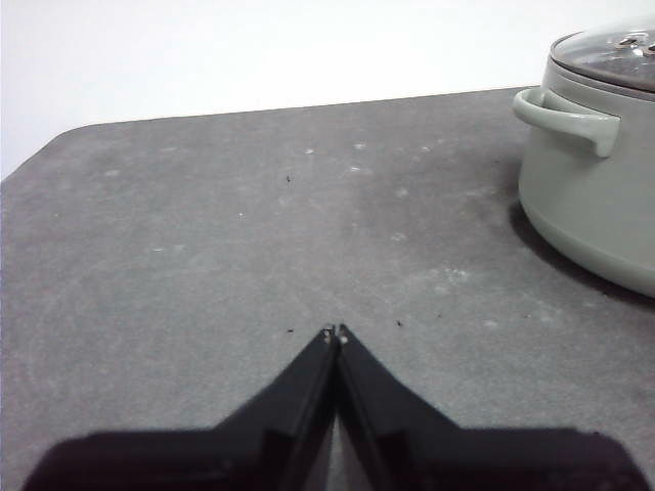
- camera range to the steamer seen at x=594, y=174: 28.7 cm
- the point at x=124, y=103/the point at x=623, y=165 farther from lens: the point at x=124, y=103
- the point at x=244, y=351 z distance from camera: 29.2 cm
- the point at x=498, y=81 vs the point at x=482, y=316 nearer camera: the point at x=482, y=316
